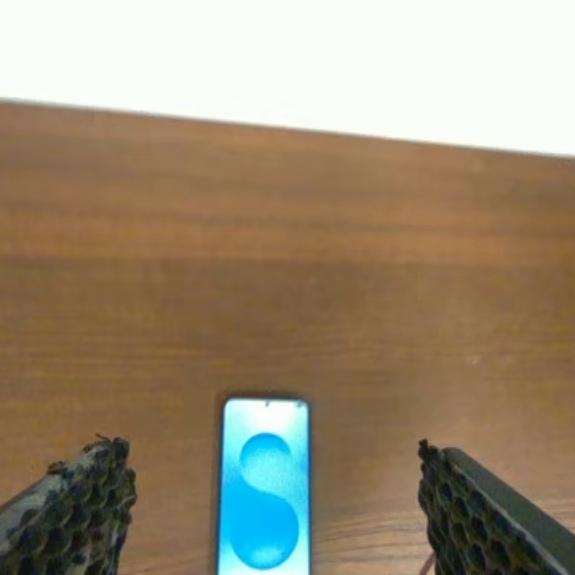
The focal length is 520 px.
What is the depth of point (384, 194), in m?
0.554
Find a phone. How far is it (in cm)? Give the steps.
Pixel: (265, 424)
Endpoints: (221, 486), (309, 486)
Size in pixels = 309 - 221 = 88 px
Real size ≈ 7.3 cm
Depth = focal length * real size / size in pixels = 520 * 7.3 / 88 = 43.1 cm
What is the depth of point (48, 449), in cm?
39.3
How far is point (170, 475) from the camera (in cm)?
41.2
